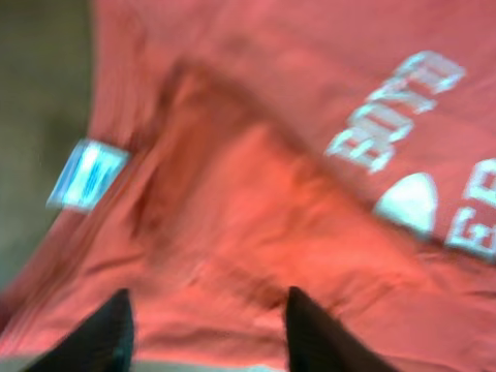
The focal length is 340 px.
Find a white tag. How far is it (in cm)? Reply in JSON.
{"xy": [94, 165], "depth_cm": 18.8}
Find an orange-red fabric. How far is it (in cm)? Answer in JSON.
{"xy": [233, 218], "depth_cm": 21.0}
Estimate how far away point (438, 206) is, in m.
0.243
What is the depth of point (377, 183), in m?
0.229
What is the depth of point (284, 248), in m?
0.220
